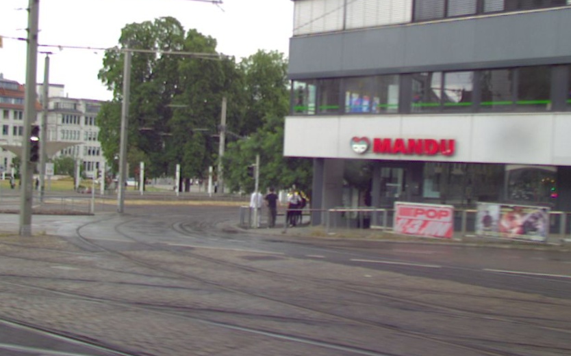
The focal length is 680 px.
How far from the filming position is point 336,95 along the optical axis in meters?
25.9

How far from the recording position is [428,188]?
25.2 meters

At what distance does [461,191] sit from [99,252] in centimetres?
1787

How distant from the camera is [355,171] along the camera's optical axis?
34816 millimetres

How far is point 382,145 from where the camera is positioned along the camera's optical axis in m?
24.5

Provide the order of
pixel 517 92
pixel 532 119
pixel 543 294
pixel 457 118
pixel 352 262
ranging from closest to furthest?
pixel 543 294 → pixel 352 262 → pixel 532 119 → pixel 457 118 → pixel 517 92

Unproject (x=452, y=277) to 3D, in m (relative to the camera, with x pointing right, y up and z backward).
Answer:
(2.50, -1.46, -10.56)

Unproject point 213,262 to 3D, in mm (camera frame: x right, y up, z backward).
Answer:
(-1362, -1544, -12776)

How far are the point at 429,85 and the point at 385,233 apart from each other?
714 cm

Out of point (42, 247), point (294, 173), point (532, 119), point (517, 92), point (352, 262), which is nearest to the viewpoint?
point (352, 262)

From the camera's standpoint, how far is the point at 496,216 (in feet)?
62.9

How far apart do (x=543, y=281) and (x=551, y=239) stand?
8947 mm

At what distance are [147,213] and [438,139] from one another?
3100 centimetres

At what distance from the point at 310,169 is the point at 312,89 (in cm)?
674

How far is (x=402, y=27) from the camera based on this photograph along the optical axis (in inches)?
956

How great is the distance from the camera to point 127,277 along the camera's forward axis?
1020 centimetres

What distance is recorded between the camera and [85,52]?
20548mm

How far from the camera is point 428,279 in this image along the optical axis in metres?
10.4

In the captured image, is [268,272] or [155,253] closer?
[268,272]

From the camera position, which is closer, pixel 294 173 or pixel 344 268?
pixel 344 268

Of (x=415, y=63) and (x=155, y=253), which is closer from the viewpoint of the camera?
(x=155, y=253)

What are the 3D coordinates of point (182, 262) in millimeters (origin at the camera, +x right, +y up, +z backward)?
(-1961, -1550, -12780)

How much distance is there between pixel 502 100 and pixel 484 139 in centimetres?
132
